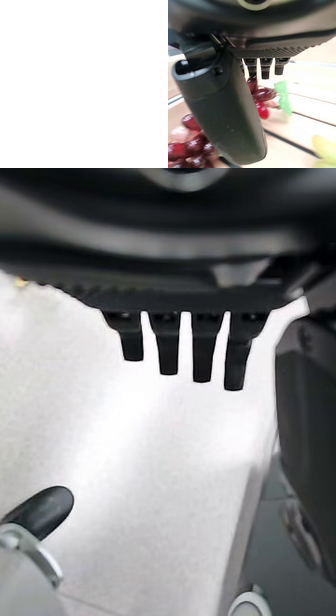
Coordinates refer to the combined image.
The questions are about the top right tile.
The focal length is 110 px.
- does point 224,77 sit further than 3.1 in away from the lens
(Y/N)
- N
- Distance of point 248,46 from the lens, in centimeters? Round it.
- That's 6 cm.
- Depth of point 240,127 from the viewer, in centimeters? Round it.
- 7 cm.
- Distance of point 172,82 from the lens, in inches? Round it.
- I'd say 7 in.
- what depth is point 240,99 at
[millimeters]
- 64 mm.
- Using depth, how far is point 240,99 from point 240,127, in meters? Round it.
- Just about 0.02 m.
